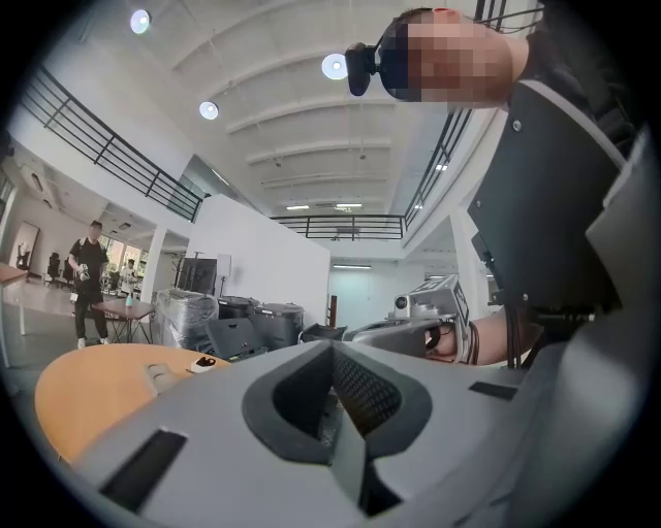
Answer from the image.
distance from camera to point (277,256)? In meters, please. 3.31
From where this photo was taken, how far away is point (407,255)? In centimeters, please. 440
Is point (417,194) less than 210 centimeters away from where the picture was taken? no
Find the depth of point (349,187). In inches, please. 278
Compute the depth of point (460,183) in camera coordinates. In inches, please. 61
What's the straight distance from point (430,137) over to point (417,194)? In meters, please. 1.95
